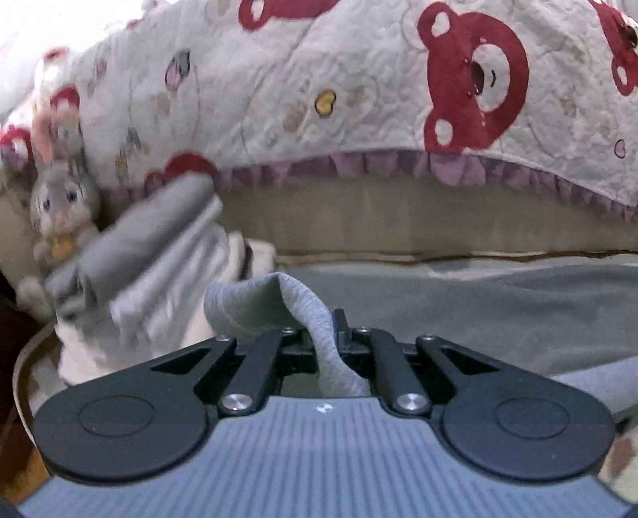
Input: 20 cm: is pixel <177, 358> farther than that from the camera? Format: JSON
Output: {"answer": false}
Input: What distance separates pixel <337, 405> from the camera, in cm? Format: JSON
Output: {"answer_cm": 6.2}
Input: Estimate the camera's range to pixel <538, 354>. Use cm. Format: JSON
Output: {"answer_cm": 35.8}
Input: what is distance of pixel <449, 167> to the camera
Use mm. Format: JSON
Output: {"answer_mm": 438}
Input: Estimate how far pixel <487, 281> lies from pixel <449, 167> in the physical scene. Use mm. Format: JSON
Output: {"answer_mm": 219}
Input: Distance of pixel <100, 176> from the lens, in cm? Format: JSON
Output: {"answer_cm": 55.5}
